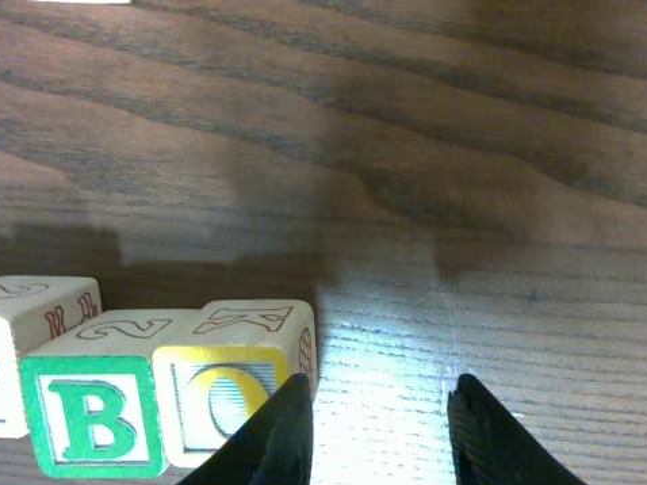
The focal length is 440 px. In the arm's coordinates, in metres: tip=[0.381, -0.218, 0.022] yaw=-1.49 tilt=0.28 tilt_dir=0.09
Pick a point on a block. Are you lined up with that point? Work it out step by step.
Block: at (11, 312)
Going straight down, the gripper lands at: (374, 346)
Error right in the picture ≈ -0.081 m
Error up in the picture ≈ 0.018 m
Picture right, in the arm's axes = (cos(yaw), sin(yaw)) = (cos(-1.49), sin(-1.49)) = (0.081, -0.997)
Picture up, in the arm's axes = (-sin(yaw), cos(yaw)) = (0.997, 0.081)
Move = error right × picture right + error up × picture up = -0.081 × (0.081, -0.997) + 0.018 × (0.997, 0.081) = (0.011, 0.082) m
Target = tip + move = (0.381, -0.218) + (0.011, 0.082) = (0.392, -0.136) m
Length of the move = √(0.011² + 0.082²) = 0.083 m
Lined up (within 0.02 m)? 0.083 ≥ 0.02, so no
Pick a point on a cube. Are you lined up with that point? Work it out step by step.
Cube: at (85, 373)
Going straight down, the gripper lands at: (374, 346)
Error right in the picture ≈ -0.063 m
Error up in the picture ≈ 0.005 m, ignoring height (the point only appears below the landing spot because of the viewpoint)
Picture right, in the arm's axes = (cos(yaw), sin(yaw)) = (cos(-1.49), sin(-1.49)) = (0.081, -0.997)
Picture up, in the arm's axes = (-sin(yaw), cos(yaw)) = (0.997, 0.081)
Move = error right × picture right + error up × picture up = -0.063 × (0.081, -0.997) + 0.005 × (0.997, 0.081) = (0.000, 0.063) m
Target = tip + move = (0.381, -0.218) + (0.000, 0.063) = (0.381, -0.155) m
Length of the move = √(0.000² + 0.063²) = 0.063 m
Lined up (within 0.02 m)? 0.063 ≥ 0.02, so no
